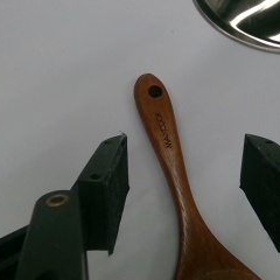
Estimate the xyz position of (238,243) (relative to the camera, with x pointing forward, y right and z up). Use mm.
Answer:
(141, 57, -60)

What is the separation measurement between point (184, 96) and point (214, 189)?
70 mm

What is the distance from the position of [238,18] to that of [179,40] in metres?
0.054

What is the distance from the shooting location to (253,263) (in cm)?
13.7

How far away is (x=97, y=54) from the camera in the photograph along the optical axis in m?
0.200

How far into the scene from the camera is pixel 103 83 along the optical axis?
189 millimetres

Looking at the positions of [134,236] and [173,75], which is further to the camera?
[173,75]

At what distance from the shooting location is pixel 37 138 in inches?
6.81

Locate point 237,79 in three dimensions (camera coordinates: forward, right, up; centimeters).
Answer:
(18.6, 7.4, 4.5)

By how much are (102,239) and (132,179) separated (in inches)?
3.30

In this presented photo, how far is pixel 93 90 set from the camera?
18.6cm

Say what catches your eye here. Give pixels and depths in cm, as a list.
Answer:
- wooden spoon (174, 175): 14.8 cm

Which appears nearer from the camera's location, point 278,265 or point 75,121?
point 278,265

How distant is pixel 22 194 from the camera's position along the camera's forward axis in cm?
15.8

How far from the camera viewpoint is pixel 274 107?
17.5 cm

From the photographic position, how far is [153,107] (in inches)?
6.45

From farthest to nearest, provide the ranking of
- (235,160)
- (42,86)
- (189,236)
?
(42,86)
(235,160)
(189,236)

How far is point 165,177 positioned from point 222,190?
3.6cm
